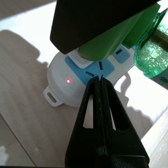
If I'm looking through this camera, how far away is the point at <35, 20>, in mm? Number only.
166
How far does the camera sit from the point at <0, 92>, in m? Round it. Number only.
0.13
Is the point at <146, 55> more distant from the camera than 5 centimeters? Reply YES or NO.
YES.
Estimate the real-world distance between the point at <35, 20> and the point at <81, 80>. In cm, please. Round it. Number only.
9
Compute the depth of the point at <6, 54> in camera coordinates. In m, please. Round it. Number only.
0.14
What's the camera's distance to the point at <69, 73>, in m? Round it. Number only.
0.13
